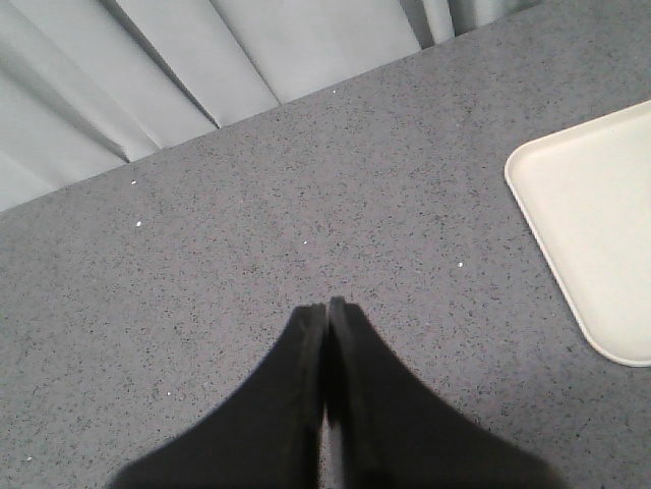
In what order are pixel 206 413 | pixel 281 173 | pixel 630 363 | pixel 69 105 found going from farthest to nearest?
1. pixel 69 105
2. pixel 281 173
3. pixel 206 413
4. pixel 630 363

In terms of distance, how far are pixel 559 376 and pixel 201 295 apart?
338mm

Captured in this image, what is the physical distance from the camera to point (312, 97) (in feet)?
2.079

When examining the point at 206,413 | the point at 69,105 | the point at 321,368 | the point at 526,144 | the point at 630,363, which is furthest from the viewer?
the point at 69,105

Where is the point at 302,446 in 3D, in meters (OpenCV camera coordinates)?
(-0.003, 0.029, 0.065)

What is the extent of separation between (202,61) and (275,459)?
1.876 ft

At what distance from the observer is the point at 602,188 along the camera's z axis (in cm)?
43.1

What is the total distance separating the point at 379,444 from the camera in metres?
0.063

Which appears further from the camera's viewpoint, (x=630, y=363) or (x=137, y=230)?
(x=137, y=230)

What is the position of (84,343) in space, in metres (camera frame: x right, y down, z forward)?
(-0.258, 0.130, 0.537)

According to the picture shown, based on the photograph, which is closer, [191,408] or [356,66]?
[191,408]

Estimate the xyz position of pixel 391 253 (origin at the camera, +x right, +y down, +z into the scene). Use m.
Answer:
(0.061, 0.029, 0.470)

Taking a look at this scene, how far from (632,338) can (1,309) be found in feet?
2.185

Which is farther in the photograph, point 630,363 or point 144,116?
point 144,116

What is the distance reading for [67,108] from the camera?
61.8 centimetres

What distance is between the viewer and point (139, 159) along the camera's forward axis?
0.684 m

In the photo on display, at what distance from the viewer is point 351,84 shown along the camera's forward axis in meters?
0.624

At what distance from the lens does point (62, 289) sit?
595 millimetres

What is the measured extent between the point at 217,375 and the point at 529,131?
1.244 feet

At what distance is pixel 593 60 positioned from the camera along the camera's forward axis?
20.22 inches

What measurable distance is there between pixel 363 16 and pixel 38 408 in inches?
21.39

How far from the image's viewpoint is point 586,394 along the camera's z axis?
1.157 feet

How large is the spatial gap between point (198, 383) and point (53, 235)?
1.094 ft
